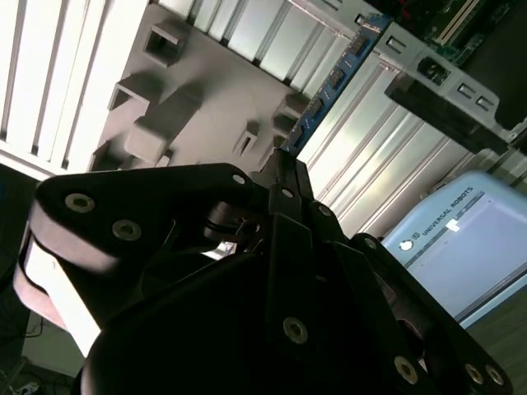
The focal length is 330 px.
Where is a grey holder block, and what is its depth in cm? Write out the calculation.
Pixel: (167, 36)
Opposite edges: (147, 34), (183, 47)
Apparent size = √((183 − 147)² + (47 − 34)²) = 38 px
True size ≈ 3.8 cm
Depth = focal length × true size ÷ apparent size = 330 × 3.8 ÷ 38 = 33.0 cm
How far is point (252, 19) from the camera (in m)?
0.332
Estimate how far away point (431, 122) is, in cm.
24.2
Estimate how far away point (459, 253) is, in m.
0.438
